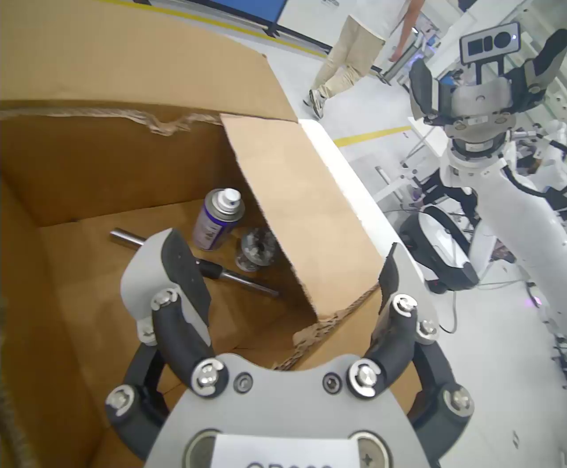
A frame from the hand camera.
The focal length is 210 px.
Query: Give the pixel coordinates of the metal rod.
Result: 248,282
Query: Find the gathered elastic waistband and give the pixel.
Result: Not in the image.
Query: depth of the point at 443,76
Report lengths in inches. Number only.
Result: 187.3
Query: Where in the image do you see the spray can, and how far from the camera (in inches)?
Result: 217,219, 9.0 inches
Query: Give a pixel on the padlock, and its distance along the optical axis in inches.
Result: Not in the image.
